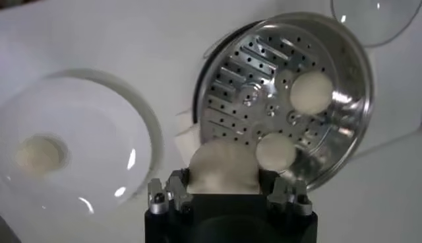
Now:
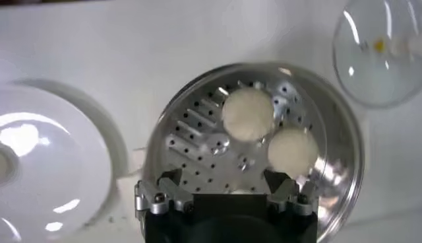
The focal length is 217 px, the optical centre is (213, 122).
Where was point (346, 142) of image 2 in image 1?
[356, 75]
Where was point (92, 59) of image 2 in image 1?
[114, 43]
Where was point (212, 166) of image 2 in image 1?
[245, 116]
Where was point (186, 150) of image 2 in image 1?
[222, 107]
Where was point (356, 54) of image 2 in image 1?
out of view
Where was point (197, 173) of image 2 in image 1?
[233, 125]
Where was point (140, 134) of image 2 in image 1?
[169, 105]
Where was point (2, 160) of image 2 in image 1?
[53, 148]
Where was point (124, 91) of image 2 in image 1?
[148, 68]
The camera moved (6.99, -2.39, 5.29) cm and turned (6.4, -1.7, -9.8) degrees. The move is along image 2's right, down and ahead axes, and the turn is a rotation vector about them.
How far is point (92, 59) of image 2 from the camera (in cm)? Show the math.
Match in image 1: (114, 43)
Lens distortion: small
With the camera's turn undone = (114, 43) rotated by (-6.4, 1.7, 9.8) degrees = (137, 56)
Shift in x = 137 - 92 = 45 px
Pixels from centre = 137 - 213 = -76 px
Depth = (focal length * move right - pixels from centre * move ahead) / shift = (217 * 6.99 - (-76) * 5.29) / 45 = (1516.83 - (-402.04)) / 45 = 1918.87 / 45 = 42.6 cm
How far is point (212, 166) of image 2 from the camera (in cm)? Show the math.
Match in image 1: (245, 116)
Lens distortion: small
With the camera's turn undone = (245, 116) rotated by (-6.4, 1.7, 9.8) degrees = (250, 146)
Shift in x = 250 - 212 = 38 px
Pixels from centre = 250 - 213 = 37 px
Depth = (focal length * move right - pixels from centre * move ahead) / shift = (217 * 6.99 - 37 * 5.29) / 38 = (1516.83 - 195.73) / 38 = 1321.1 / 38 = 34.8 cm
